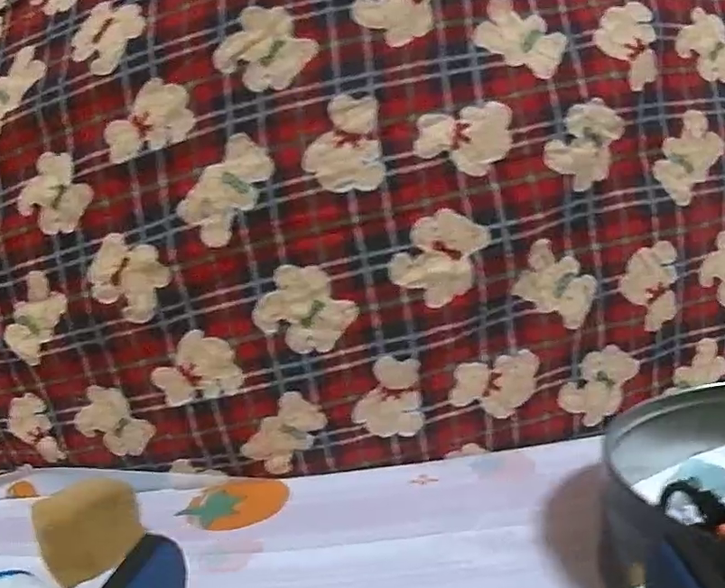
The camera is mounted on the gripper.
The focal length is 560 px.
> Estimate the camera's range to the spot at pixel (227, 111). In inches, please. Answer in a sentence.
The distance between the camera and the spot at pixel (227, 111) comes out to 16.0 inches.
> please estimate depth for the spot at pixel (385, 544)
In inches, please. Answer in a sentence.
From the lens, the spot at pixel (385, 544) is about 13.2 inches away.
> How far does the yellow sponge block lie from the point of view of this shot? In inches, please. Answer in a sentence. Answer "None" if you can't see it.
Seen from the camera, the yellow sponge block lies at a depth of 12.7 inches.
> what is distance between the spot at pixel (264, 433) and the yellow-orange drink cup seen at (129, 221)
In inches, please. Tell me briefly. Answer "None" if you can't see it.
None
